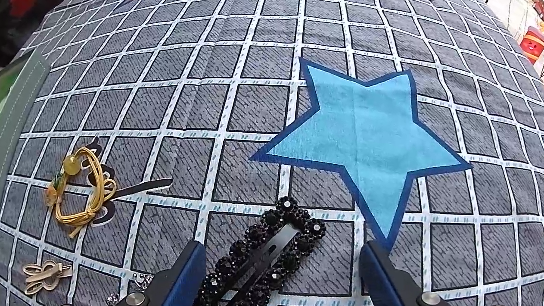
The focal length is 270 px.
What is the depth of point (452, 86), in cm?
17.4
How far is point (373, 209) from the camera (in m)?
0.131
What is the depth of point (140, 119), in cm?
15.7
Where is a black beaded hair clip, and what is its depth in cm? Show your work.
Location: (260, 272)
Edges: (229, 250), (272, 290)
Size in pixels = √((272 - 229)² + (290 - 250)²) = 59 px
True size ≈ 2.7 cm
Distance = focal length × true size / size in pixels = 270 × 2.7 / 59 = 12.4 cm
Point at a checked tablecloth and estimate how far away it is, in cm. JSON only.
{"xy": [332, 14], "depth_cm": 20.6}
